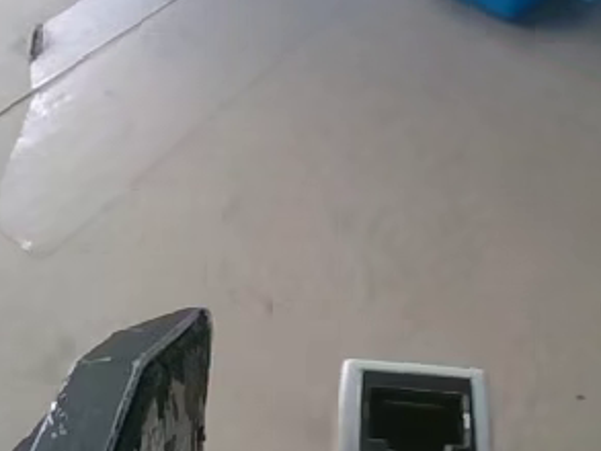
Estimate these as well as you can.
Query: I'm checking: point (148, 431) further than 5 centimetres from the camera? Answer yes or no.
Result: Yes.
Query: Do you think point (468, 413) or point (583, 148) is closer to the camera?
Result: point (468, 413)
Query: how far away is point (487, 115) from the camera in this shot
Use cm. Just the number.
Result: 20.2
Query: Tell me: point (241, 78) or point (128, 345), which is nearer the camera?
Result: point (128, 345)
Query: Estimate how far from the lens point (253, 156) is. Use cm. Just the number.
Result: 19.3
Query: Report the point-to-point distance between point (487, 115) and point (468, 413). Use cm. Just the number.
Result: 11.1
